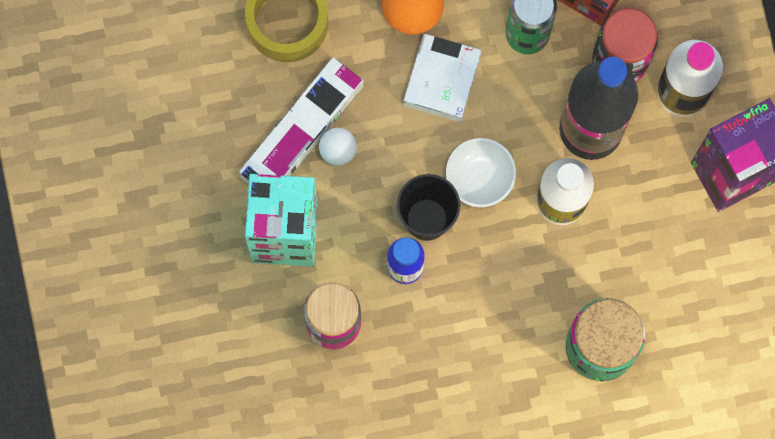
The box seen at (281, 219) lies at roughly 10 ft from the camera.
Relative to the camera, the cup seen at (428, 206) sits at a depth of 10 ft.
A string stretched from the bottle seen at (599, 109) to the cup seen at (428, 206) would measure 1 ft.
In this image, the depth of the bottle seen at (599, 109) is roughly 10 ft.
